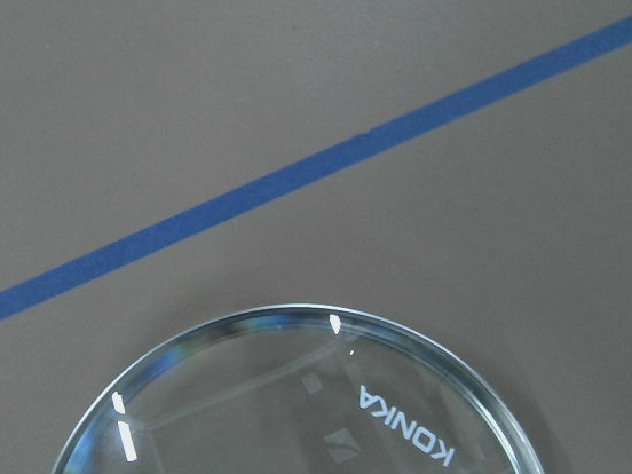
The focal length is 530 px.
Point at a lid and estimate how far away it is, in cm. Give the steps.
Location: (295, 425)
Opposite edges: (77, 426), (518, 426)
Size in pixels = 518 - 77 = 441 px
Physical size ≈ 16.3 cm
Depth = focal length · physical size / size in pixels = 530 · 16.3 / 441 = 19.6 cm
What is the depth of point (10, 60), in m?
0.21
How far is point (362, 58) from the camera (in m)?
0.21
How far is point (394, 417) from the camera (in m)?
0.20
